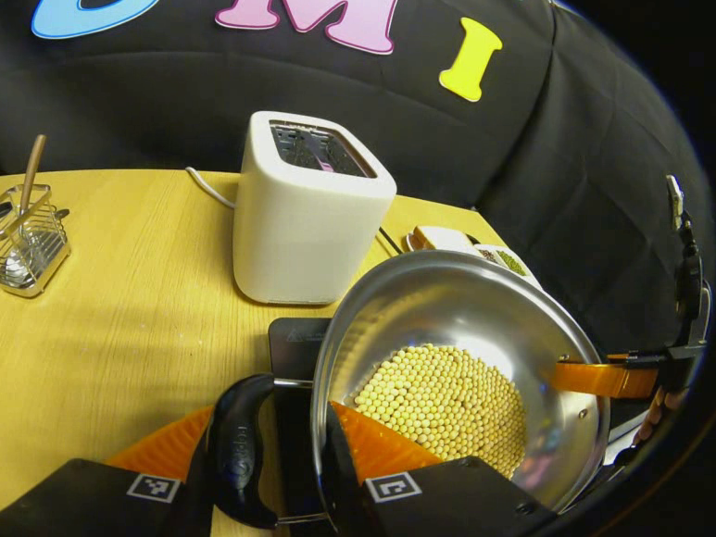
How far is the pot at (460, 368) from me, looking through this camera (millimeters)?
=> About 232 millimeters
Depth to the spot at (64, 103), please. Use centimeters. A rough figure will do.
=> About 27 centimeters
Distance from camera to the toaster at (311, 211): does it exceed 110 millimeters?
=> Yes
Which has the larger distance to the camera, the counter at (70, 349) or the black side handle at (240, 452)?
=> The counter
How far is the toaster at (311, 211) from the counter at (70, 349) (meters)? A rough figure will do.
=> About 0.26 meters
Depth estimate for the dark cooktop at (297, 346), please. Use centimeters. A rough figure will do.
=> About 22 centimeters
